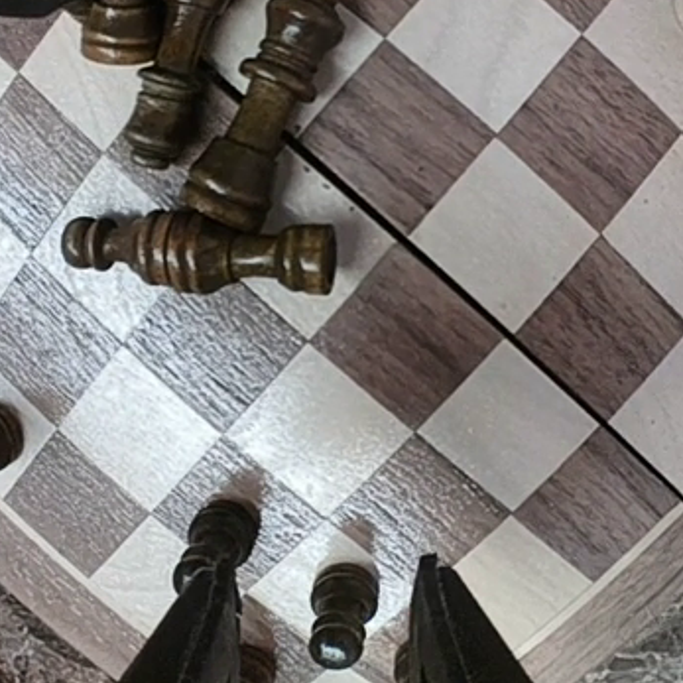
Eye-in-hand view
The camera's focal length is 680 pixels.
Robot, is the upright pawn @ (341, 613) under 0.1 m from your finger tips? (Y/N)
Y
